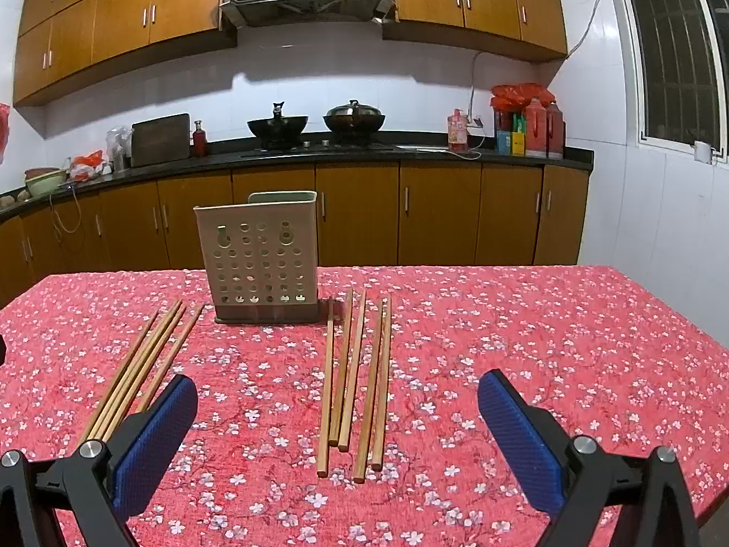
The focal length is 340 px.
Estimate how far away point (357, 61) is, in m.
1.698
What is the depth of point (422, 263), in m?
1.614
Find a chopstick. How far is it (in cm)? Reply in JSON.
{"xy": [328, 363], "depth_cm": 30.8}
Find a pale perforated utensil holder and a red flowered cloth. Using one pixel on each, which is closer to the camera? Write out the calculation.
Pale perforated utensil holder: pixel (261, 245), depth ≈ 35.0 cm
Red flowered cloth: pixel (258, 544), depth ≈ 15.0 cm
Compare the depths: 15.0 < 35.0
Closer to the camera: red flowered cloth
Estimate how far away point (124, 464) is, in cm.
6.0
